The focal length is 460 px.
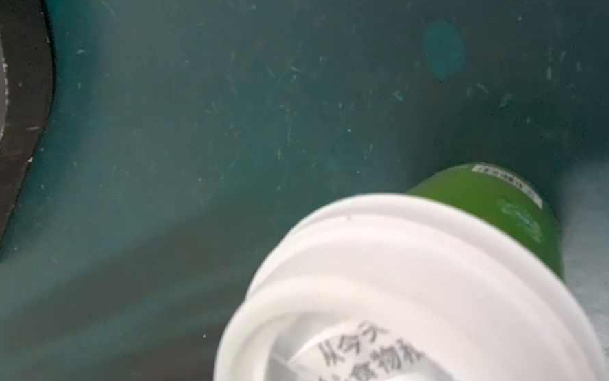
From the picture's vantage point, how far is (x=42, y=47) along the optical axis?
215 millimetres

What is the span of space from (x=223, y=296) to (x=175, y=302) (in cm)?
3.1

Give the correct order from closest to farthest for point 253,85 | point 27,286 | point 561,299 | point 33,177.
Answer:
point 561,299 < point 253,85 < point 33,177 < point 27,286

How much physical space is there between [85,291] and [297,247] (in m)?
0.219

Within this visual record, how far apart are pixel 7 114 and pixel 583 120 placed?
22.4 centimetres

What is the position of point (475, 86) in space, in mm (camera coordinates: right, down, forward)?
(48, -27, 122)

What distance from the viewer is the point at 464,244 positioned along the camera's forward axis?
6.6 cm

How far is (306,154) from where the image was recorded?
0.161 m

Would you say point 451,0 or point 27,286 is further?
point 27,286

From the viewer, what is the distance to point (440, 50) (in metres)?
0.125

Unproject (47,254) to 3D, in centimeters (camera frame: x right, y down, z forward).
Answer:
(-13.0, 3.0, 27.3)

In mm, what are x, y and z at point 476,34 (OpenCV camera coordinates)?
(47, -40, 118)

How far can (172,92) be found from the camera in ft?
0.616

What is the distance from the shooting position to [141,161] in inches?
8.26

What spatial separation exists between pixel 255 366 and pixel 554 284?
49 mm

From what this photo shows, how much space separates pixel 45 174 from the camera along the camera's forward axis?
25.1 cm

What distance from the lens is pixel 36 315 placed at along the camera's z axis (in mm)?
298

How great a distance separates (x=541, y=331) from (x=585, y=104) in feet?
0.235

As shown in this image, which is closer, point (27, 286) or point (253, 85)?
point (253, 85)

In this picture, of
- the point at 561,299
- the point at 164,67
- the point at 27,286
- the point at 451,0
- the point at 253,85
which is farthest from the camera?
the point at 27,286

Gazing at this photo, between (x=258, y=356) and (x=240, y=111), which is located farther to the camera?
(x=240, y=111)

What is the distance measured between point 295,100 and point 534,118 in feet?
0.253

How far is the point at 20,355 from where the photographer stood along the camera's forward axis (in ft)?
1.062
